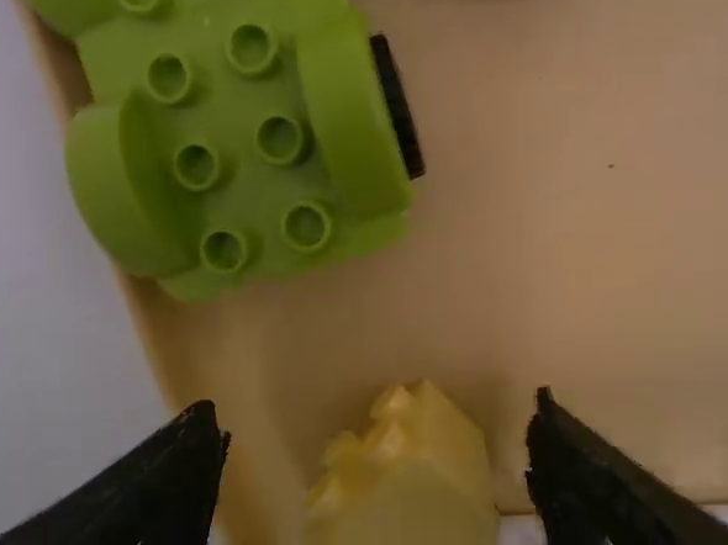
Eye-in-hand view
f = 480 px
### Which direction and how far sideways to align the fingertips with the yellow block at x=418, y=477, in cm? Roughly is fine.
1 centimetre right

